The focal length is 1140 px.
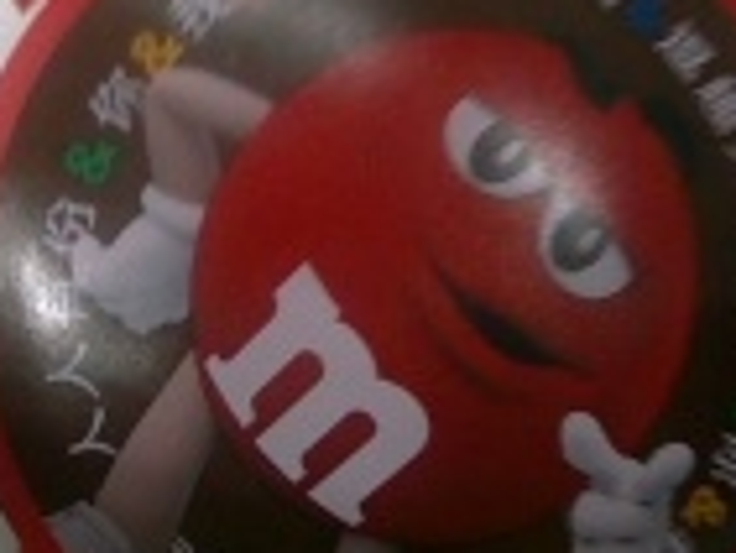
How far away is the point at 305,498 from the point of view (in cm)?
8.3

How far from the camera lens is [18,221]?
0.254ft

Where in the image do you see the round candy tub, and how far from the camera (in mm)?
(399, 289), 82 mm

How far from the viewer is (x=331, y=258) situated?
81 mm

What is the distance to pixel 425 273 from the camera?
0.082 m

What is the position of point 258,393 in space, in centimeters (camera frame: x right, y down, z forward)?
(-0.8, 0.8, 8.2)

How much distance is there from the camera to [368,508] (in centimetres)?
8.4

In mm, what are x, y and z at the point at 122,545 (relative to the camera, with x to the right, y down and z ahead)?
(-18, 19, 81)

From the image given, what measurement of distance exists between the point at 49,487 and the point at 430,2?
4.4cm

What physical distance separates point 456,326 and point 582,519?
1.7cm

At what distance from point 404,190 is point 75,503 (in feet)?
0.106

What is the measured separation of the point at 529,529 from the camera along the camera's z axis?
85mm

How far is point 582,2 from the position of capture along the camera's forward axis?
3.22 inches

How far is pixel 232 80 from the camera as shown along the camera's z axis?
79 mm

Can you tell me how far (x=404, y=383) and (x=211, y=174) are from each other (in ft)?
0.067
